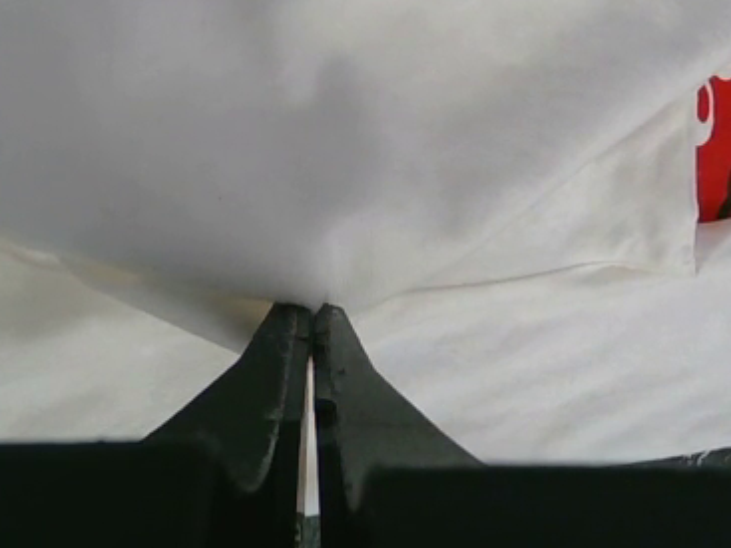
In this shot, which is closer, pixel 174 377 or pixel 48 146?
pixel 48 146

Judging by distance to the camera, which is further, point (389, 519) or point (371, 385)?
point (371, 385)

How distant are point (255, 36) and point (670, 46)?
121 millimetres

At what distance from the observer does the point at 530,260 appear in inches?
10.22

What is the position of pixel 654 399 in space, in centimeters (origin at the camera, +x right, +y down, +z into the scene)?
(12.3, 5.3, 34.1)

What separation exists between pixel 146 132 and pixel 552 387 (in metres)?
0.196

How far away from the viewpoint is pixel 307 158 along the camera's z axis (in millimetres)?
179

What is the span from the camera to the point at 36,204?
0.515 ft

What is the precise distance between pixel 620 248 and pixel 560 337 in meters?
0.040

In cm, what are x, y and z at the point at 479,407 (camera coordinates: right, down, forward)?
(4.0, 4.7, 28.3)

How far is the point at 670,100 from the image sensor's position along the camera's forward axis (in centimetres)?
22.3

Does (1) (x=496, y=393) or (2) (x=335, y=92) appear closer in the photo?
(2) (x=335, y=92)

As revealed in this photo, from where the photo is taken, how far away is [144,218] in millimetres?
163

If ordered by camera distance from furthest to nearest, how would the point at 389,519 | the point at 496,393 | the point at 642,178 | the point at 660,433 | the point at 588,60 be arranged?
the point at 660,433, the point at 496,393, the point at 642,178, the point at 588,60, the point at 389,519

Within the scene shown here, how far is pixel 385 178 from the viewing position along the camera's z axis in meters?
0.190

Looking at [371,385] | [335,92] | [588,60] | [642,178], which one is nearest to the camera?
[371,385]

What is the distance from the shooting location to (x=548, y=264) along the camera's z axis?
0.264 meters

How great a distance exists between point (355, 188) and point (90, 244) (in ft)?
0.207

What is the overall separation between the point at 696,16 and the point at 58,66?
173 mm

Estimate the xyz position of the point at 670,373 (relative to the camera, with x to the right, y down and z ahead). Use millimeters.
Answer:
(130, 42, 341)

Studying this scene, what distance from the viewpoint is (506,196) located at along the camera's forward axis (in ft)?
0.676

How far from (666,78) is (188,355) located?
151 mm

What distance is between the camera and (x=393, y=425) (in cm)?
8.8
